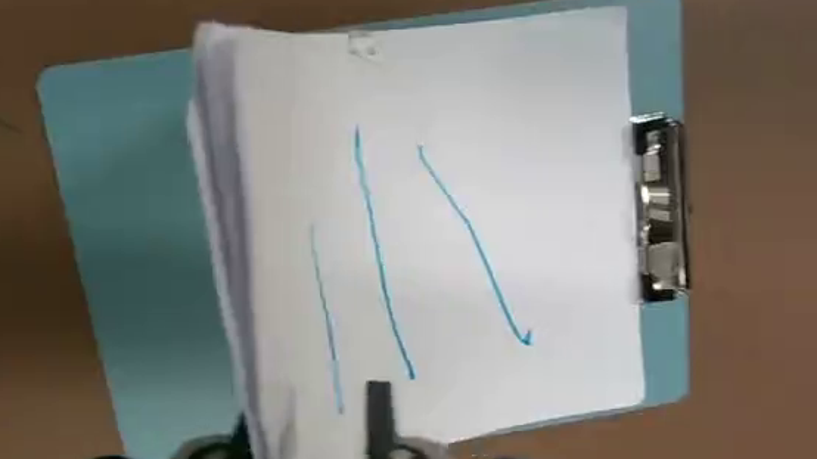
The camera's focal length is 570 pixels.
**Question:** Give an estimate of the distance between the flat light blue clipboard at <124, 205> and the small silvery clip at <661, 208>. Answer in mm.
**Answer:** I get 272 millimetres.

